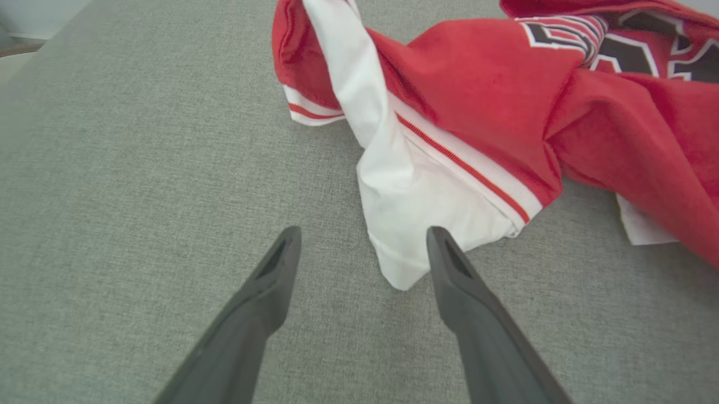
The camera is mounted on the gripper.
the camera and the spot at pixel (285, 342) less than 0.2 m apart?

yes

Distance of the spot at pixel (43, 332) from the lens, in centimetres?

14.0 cm

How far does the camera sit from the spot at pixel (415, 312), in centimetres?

14.8 cm

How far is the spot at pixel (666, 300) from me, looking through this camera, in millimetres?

150 mm

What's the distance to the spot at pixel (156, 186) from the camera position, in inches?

6.7 in

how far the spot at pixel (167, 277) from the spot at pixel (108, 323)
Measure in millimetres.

32 mm

